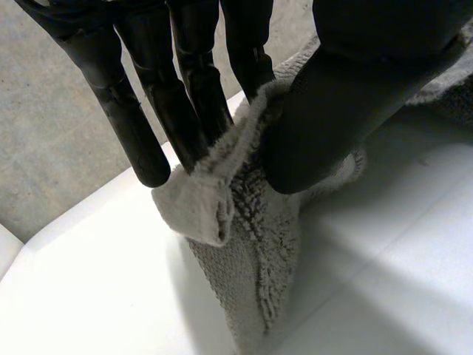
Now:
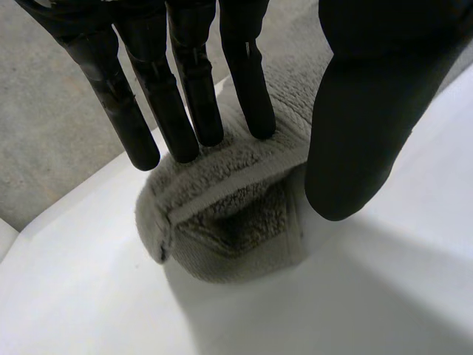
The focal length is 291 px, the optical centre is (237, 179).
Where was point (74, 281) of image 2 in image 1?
[73, 305]
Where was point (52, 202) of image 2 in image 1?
[58, 214]
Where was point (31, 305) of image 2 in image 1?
[29, 327]
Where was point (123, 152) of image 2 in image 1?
[130, 167]
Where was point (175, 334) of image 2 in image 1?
out of view
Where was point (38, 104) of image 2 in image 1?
[49, 118]
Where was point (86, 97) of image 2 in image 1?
[96, 113]
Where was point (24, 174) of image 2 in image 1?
[32, 187]
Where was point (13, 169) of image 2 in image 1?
[22, 181]
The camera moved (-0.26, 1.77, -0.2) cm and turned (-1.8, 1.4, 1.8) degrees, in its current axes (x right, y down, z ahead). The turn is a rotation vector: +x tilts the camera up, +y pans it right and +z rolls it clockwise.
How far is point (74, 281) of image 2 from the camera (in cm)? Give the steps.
Match in image 1: (73, 305)
Lens distortion: small
Without the rotation = (73, 305) rotated by (1.8, -1.4, -1.8) degrees = (70, 301)
Shift in y = 301 - 281 = 20 px
Pixels from centre = 301 - 179 = 122 px
Depth = (focal length * move down - pixels from centre * move ahead) / shift = (291 * 1.77 - 122 * (-0.2)) / 20 = (515.07 - (-24.4)) / 20 = 539.47 / 20 = 27.0 cm
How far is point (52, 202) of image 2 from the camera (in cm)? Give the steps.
Match in image 1: (58, 214)
Lens distortion: small
Without the rotation = (58, 214) rotated by (1.8, -1.4, -1.8) degrees = (50, 211)
Shift in y = 211 - 202 = 9 px, too small to triangulate
Depth ~ 56.8 cm
